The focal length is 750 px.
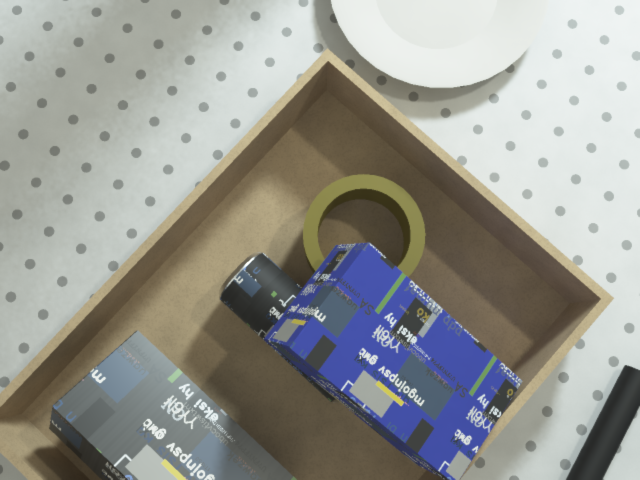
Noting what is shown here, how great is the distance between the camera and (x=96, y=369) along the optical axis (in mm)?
567

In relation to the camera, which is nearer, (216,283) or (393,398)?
(393,398)

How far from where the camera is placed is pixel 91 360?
64.1cm

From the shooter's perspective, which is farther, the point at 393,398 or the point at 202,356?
the point at 202,356

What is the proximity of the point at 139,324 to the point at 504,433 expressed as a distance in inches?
12.86

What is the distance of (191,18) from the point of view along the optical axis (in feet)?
2.250

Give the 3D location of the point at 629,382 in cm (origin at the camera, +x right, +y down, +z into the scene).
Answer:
(25.7, 11.9, 62.2)

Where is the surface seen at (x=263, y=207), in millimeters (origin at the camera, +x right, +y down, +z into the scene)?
(-50, -29, 660)

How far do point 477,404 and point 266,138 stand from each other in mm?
272

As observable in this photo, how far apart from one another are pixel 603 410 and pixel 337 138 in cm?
32.5

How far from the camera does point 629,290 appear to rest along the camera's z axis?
0.656 m

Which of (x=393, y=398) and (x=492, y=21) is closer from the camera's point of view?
(x=393, y=398)

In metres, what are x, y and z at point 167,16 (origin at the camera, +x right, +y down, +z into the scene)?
(-0.140, -0.205, 0.686)

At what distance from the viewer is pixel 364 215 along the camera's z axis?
660 mm

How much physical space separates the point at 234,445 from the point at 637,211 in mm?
403

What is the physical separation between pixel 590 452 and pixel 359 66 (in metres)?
0.387

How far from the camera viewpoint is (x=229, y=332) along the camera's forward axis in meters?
0.645

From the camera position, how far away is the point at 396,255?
0.655 metres

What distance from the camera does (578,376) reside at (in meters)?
0.646

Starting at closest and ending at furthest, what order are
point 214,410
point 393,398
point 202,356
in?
point 393,398 → point 214,410 → point 202,356

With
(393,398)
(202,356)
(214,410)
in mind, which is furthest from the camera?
(202,356)

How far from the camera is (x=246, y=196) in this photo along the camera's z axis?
2.170ft

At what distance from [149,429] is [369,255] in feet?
0.692
